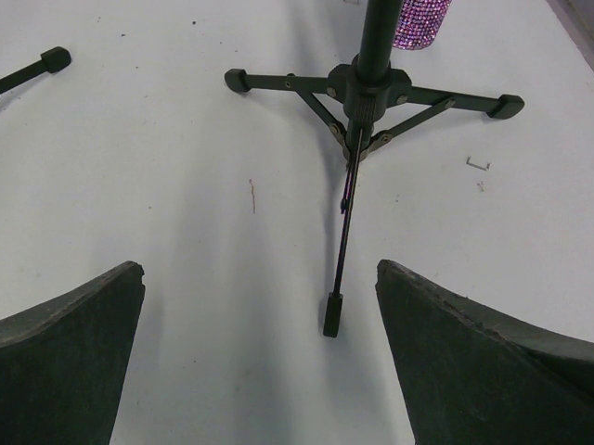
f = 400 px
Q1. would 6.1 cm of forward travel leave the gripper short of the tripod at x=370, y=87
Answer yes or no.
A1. yes

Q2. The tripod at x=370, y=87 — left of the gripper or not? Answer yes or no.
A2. no

